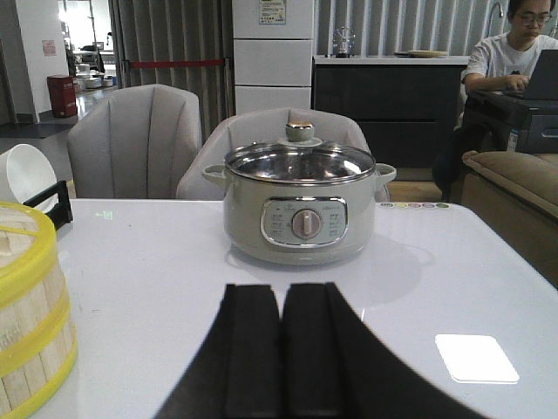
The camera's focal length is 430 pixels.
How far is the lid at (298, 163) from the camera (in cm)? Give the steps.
Real size ≈ 22.7 cm
Edges: (225, 163), (374, 163)
Size in pixels = 374 - 225 = 149 px
Distance = focal length * real size / size in pixels = 430 * 22.7 / 149 = 65.5 cm
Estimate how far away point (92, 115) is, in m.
1.501
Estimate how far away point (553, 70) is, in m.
1.815
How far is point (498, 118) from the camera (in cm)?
190.8
